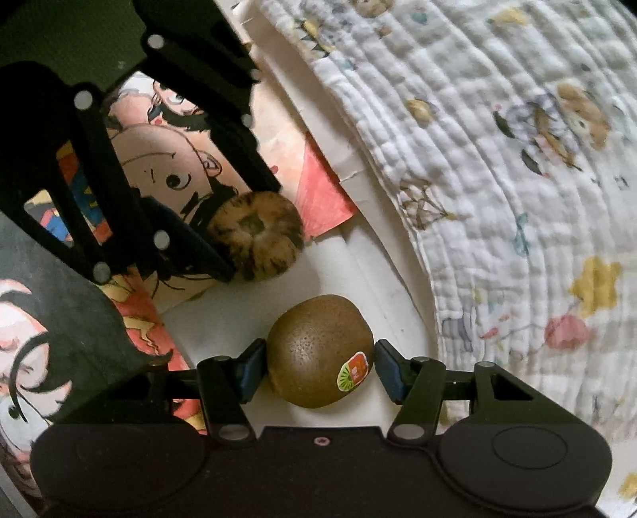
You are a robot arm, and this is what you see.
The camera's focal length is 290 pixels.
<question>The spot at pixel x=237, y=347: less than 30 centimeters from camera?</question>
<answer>Yes.</answer>
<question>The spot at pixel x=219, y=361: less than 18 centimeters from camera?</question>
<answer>Yes.</answer>
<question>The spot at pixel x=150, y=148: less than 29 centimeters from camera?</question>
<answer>Yes.</answer>
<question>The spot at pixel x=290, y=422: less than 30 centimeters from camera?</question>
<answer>Yes.</answer>
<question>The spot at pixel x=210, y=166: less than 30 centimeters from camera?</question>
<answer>Yes.</answer>
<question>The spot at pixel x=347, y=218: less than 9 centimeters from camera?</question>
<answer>No.</answer>
